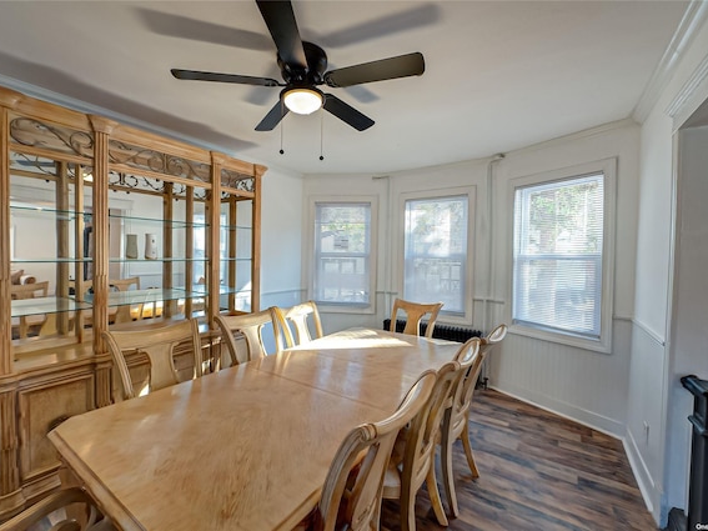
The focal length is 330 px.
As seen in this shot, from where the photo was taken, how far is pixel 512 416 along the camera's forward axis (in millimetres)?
3069

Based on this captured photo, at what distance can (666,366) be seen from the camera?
1.91m

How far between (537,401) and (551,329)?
0.73 metres

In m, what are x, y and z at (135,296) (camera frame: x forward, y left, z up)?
(2.58, 1.77, -0.25)

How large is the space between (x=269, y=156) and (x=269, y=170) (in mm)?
334

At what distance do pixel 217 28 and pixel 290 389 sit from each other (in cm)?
180

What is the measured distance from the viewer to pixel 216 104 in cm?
235

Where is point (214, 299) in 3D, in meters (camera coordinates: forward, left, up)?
(2.85, 1.24, -0.30)

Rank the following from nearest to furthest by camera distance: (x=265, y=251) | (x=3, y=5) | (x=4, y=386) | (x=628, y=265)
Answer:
(x=3, y=5) → (x=4, y=386) → (x=628, y=265) → (x=265, y=251)

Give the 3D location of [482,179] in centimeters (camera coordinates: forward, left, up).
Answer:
(373, -142, 96)

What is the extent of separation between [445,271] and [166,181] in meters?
3.07

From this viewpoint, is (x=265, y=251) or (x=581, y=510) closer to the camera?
(x=581, y=510)

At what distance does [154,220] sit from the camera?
8.78ft

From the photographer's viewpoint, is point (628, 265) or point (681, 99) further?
point (628, 265)

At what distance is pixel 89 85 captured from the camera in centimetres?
208

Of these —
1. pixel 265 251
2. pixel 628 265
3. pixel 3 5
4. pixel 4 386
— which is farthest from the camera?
pixel 265 251

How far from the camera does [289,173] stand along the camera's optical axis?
4.24m

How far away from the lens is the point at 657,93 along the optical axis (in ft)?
7.14

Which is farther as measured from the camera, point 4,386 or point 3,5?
point 4,386

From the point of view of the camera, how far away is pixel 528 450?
8.34 ft

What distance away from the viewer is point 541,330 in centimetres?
331

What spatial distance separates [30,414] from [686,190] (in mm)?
3833

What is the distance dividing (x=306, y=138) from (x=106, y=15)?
67.7 inches
